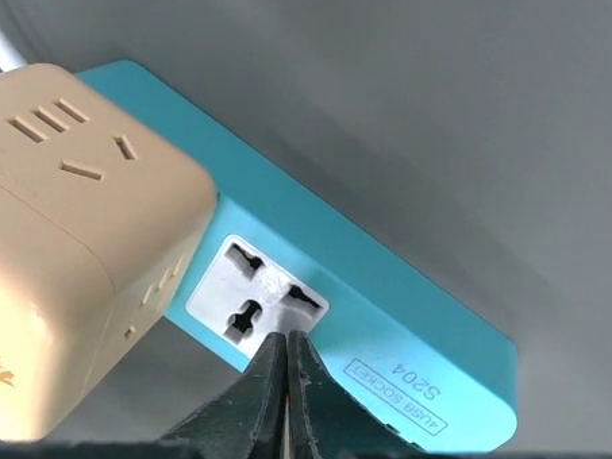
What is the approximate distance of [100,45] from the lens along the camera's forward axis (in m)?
0.165

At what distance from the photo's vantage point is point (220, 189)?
136mm

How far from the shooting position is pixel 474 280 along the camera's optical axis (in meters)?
0.158

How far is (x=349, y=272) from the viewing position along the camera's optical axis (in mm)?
140

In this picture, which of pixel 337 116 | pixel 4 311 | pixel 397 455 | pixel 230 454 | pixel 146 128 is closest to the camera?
pixel 397 455

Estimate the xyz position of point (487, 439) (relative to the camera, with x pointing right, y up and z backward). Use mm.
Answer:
(49, -57, -140)

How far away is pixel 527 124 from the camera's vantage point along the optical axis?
13.8 cm

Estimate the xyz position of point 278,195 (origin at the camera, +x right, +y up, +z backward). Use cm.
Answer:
(-0.7, 0.9, -14.7)

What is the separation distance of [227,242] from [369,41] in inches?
2.53

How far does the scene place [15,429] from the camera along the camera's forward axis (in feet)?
0.356

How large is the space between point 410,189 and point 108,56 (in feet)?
0.330

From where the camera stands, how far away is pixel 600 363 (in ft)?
0.513

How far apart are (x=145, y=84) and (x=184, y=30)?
2.0 centimetres

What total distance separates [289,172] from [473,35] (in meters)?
0.062

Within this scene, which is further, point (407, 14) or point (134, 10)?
point (134, 10)

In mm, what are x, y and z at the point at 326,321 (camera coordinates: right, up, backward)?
(5, -25, -141)

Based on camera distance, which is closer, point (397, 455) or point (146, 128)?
point (397, 455)

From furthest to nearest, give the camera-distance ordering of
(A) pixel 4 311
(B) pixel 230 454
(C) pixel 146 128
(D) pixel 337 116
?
(D) pixel 337 116 → (C) pixel 146 128 → (A) pixel 4 311 → (B) pixel 230 454

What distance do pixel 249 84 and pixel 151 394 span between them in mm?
141

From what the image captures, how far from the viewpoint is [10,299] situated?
0.088m

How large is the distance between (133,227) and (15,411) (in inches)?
1.76

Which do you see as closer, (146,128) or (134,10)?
(146,128)

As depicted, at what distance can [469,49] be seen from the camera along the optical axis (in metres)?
0.135
